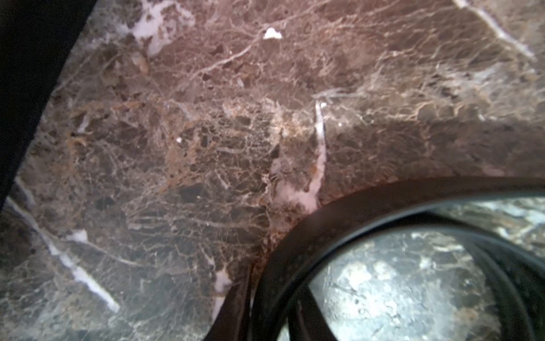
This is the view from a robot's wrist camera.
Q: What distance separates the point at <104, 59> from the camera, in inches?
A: 3.5 in
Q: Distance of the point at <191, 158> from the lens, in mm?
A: 88 mm
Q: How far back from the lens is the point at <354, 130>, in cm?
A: 8.3 cm
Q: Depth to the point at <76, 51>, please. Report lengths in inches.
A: 3.5 in
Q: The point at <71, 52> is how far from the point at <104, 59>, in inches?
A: 0.6 in
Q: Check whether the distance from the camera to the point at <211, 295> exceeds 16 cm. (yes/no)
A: No
